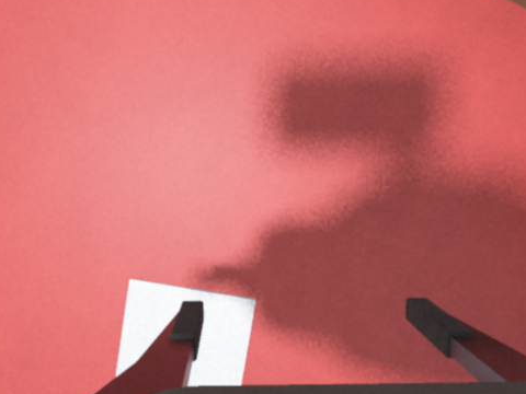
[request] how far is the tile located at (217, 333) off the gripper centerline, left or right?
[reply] Left by 3.2 cm.
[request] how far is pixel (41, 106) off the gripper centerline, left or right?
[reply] Left by 11.2 cm.
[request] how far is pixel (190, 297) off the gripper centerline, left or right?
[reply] Left by 4.5 cm.
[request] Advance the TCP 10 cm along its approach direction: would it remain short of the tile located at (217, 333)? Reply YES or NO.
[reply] NO.
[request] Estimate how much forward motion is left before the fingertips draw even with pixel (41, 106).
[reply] Around 5.7 cm.
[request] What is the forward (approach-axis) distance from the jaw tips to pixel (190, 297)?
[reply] Around 5.4 cm.
